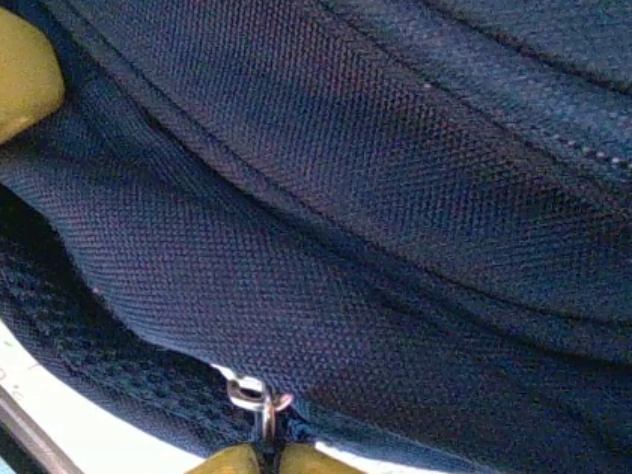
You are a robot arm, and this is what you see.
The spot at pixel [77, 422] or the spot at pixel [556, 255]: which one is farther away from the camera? the spot at pixel [77, 422]
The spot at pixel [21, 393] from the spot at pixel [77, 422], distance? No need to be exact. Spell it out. three centimetres
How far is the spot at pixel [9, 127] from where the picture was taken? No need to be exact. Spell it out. ten centimetres
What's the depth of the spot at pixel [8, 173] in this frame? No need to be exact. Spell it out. ten centimetres
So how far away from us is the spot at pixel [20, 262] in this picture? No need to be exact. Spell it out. thirteen centimetres
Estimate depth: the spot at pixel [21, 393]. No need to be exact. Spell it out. twenty-four centimetres
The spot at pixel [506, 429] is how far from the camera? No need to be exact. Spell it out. nine centimetres
